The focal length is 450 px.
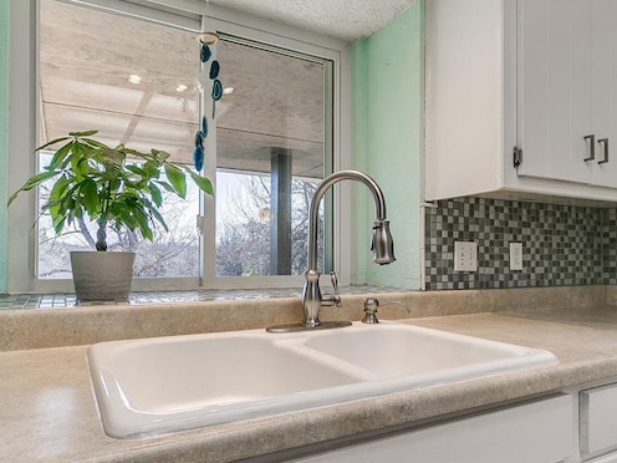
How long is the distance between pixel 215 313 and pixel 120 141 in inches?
26.9

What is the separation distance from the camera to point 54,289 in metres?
1.27

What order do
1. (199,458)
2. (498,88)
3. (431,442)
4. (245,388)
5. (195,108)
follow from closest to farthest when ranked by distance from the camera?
(199,458) → (431,442) → (245,388) → (498,88) → (195,108)

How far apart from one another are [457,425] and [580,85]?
4.09ft

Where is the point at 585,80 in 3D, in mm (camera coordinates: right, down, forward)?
(887, -483, 1466)

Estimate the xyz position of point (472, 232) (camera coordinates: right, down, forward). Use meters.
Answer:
(0.58, 0.00, 1.60)

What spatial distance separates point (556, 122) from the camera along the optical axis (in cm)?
139

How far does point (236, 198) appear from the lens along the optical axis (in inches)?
62.5

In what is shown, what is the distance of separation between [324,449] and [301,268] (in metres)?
1.10

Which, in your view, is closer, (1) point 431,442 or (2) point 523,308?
(1) point 431,442

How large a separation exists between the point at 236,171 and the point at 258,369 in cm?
78

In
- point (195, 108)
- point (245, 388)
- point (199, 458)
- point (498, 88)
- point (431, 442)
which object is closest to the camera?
point (199, 458)

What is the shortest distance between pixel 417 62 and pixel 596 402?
3.76 ft

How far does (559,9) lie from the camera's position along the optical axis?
141cm

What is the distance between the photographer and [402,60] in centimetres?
161

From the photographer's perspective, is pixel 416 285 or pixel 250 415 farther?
pixel 416 285

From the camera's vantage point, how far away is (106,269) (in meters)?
1.07

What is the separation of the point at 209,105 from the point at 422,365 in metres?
1.07

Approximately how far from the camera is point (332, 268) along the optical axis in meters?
1.74

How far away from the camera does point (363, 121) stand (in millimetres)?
1808

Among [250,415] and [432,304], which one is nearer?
[250,415]

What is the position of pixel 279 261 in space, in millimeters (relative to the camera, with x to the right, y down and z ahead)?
(-108, 113, 1636)

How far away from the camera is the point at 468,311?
1529 millimetres
